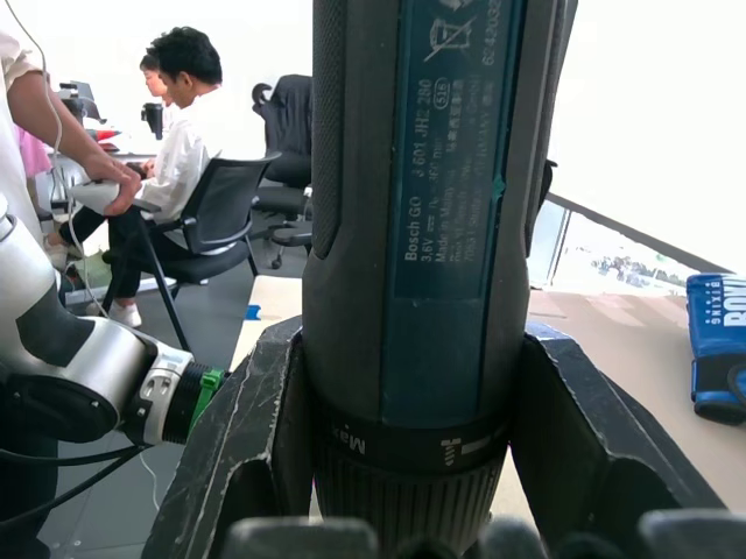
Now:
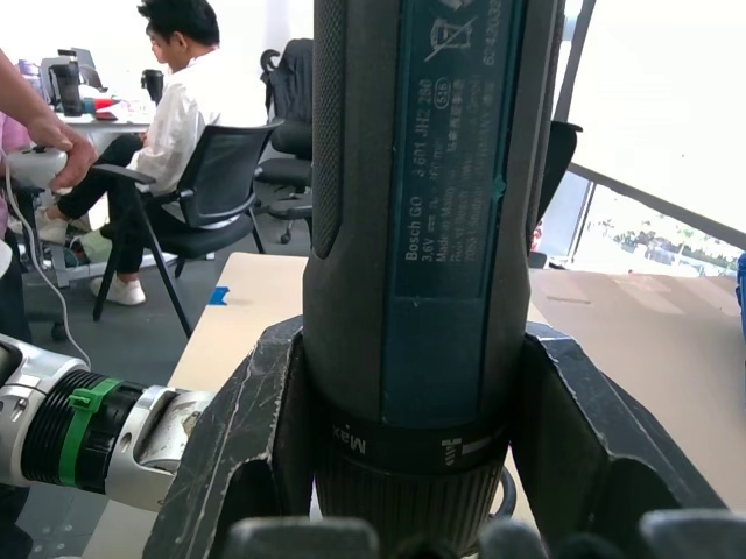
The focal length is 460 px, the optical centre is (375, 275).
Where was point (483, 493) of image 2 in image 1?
on the gripper
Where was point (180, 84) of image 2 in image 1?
[185, 120]
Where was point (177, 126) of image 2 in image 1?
[182, 158]
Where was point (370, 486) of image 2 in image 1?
on the gripper
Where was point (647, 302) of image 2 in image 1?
[615, 317]
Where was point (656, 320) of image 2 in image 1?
[622, 332]
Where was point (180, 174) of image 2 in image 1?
[183, 203]
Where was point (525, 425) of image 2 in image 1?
on the gripper
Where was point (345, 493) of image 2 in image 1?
on the gripper
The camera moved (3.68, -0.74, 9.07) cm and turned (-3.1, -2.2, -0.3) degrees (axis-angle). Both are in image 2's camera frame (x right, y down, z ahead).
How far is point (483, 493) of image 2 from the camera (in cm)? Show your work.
In image 1: it moves with the camera, so can't triangulate
Estimated depth ≈ 8.0 cm
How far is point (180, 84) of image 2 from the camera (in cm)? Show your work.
In image 1: (185, 120)
Lens distortion: small
Corrected for the turn = (185, 120) rotated by (3.1, 2.2, 0.3) degrees = (203, 93)
Parallax in x = 203 - 180 = 23 px
Pixels from centre = 203 - 375 = -172 px
Depth = (focal length × move right - pixels from centre × move ahead) / parallax = (460 × 3.68 - (-172) × 9.07) / 23 = (1692.8 - (-1560.04)) / 23 = 3252.84 / 23 = 141.4 cm
